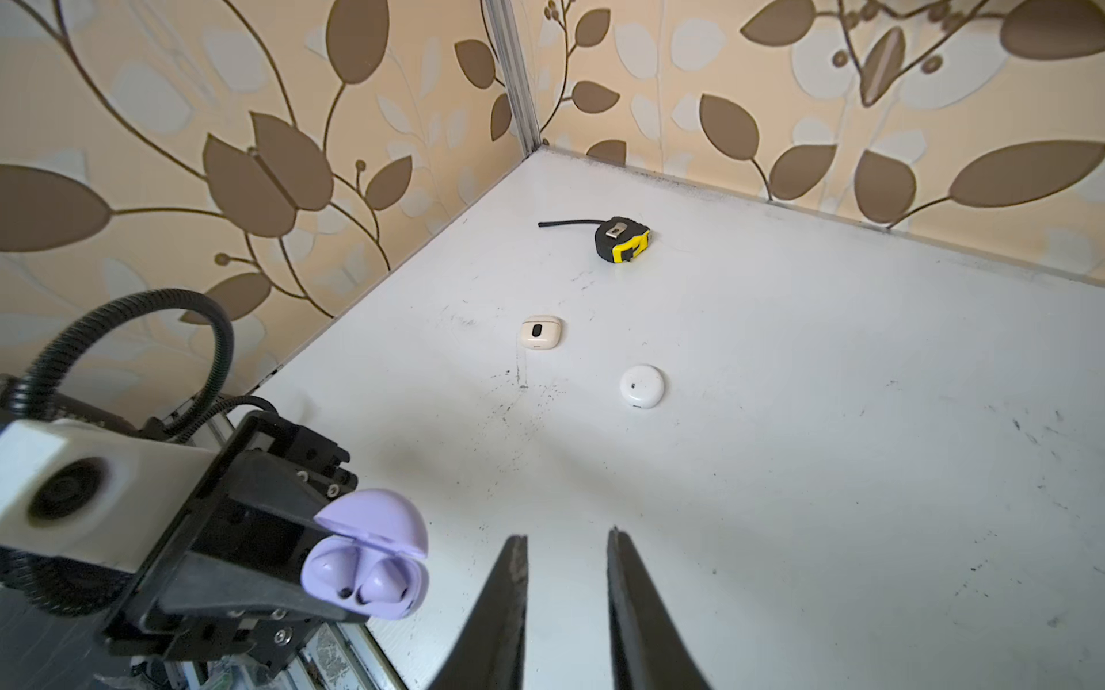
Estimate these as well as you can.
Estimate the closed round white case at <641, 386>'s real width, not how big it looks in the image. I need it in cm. About 5.1 cm
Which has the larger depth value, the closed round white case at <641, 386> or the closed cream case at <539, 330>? The closed cream case
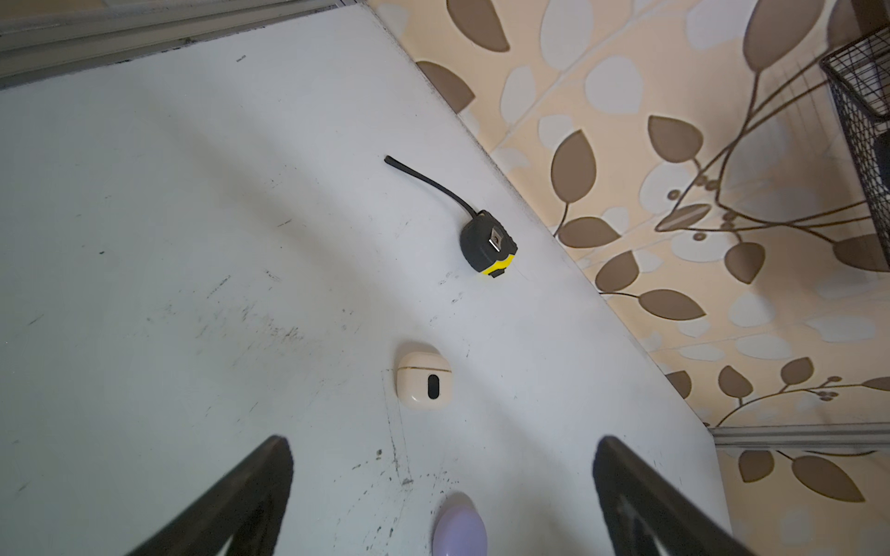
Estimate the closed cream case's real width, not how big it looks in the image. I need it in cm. About 5.1 cm
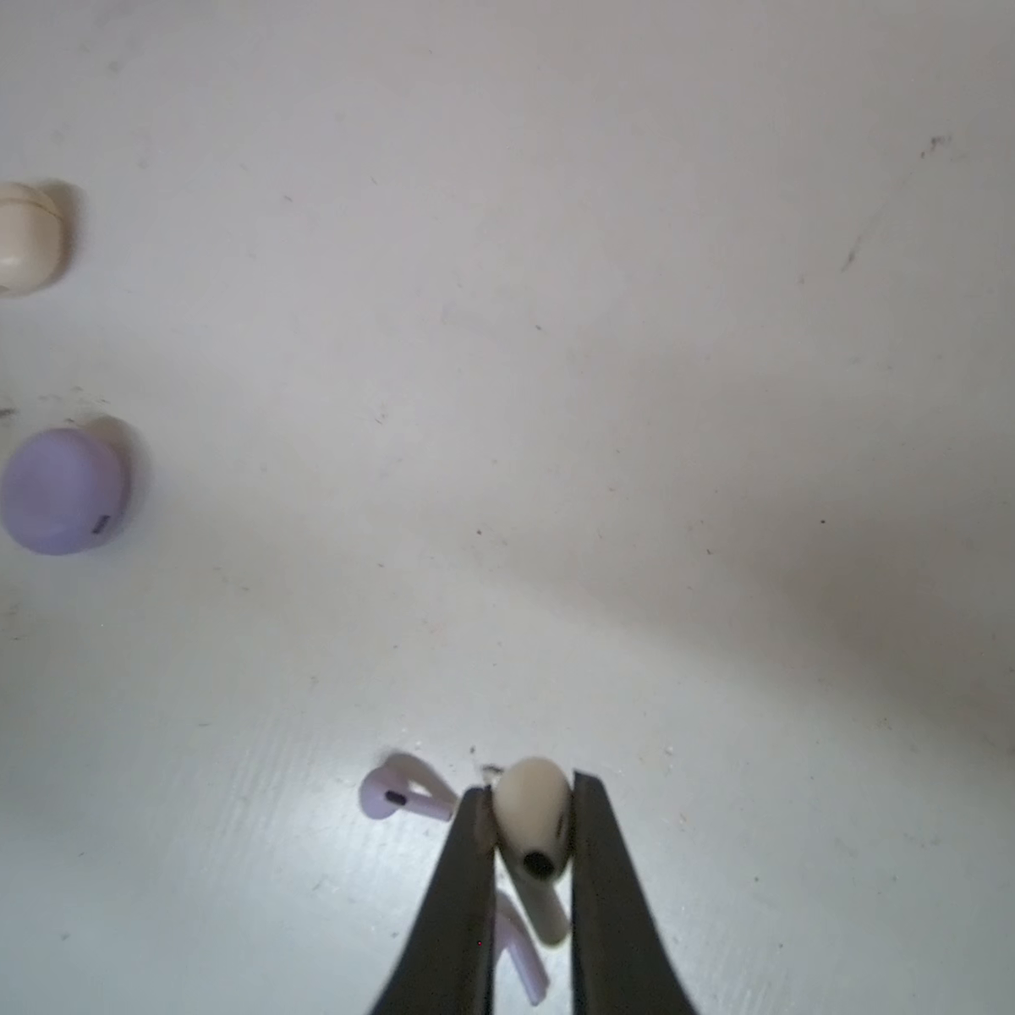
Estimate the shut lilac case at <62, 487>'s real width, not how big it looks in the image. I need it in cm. About 5.8 cm
